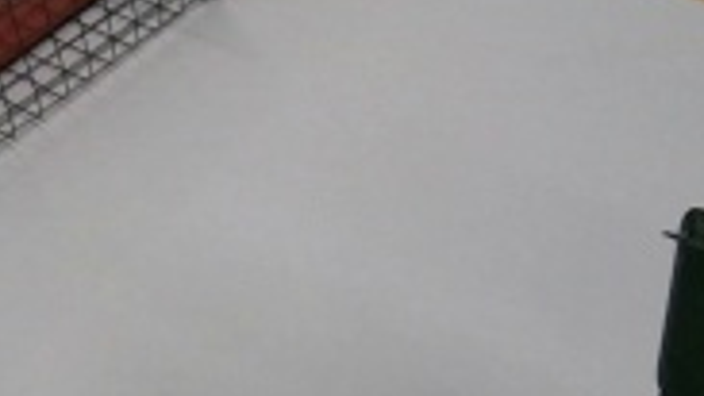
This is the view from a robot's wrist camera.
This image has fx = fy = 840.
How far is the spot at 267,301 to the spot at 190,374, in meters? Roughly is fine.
0.03 m
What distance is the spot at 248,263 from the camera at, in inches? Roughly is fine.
10 in
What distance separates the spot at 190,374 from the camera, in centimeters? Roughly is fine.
23 cm
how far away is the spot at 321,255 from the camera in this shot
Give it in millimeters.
263 mm
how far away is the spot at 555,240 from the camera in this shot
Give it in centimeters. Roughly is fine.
27 cm
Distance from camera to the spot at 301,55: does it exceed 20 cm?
Yes
